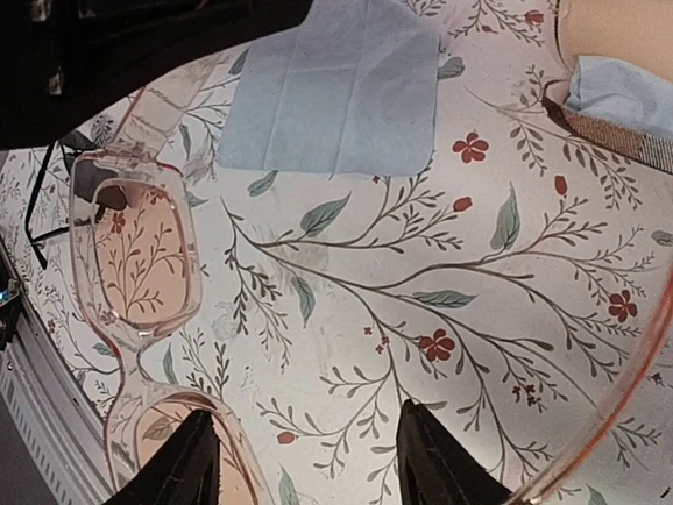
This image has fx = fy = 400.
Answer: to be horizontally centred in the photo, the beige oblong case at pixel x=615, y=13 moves left.
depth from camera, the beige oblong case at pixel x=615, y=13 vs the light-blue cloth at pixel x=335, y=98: closer
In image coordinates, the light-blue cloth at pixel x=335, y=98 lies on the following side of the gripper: right.
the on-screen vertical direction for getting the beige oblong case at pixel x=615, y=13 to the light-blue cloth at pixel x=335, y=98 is down
